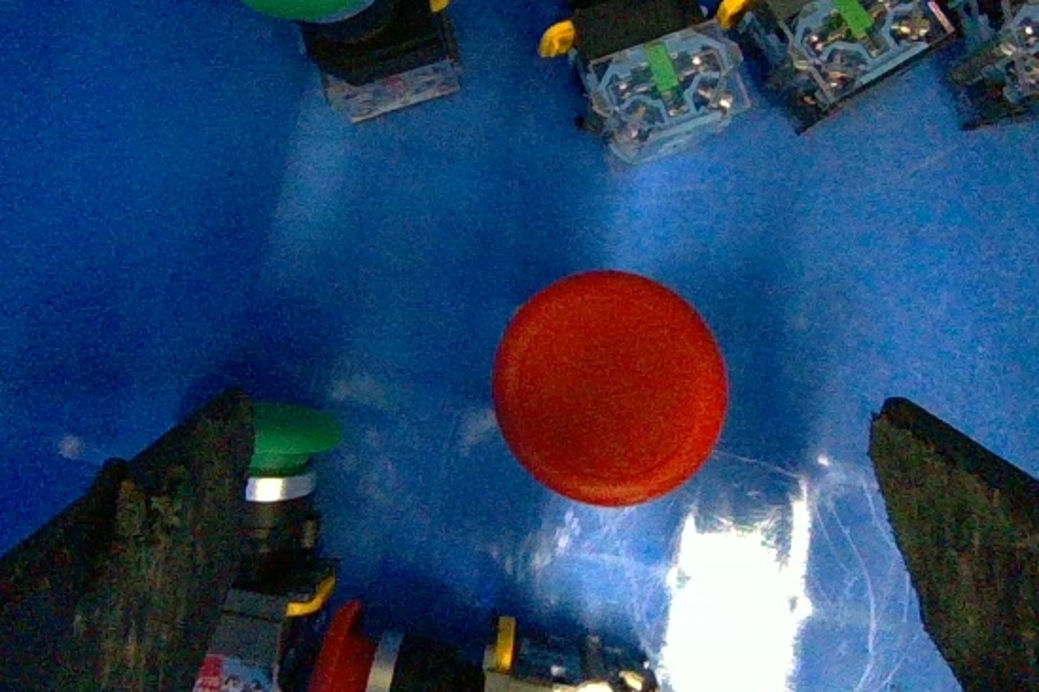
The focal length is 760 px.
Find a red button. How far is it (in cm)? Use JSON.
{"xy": [608, 375], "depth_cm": 12.2}
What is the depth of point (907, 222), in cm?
19.2
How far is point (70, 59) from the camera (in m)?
0.219
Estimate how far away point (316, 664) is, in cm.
16.3
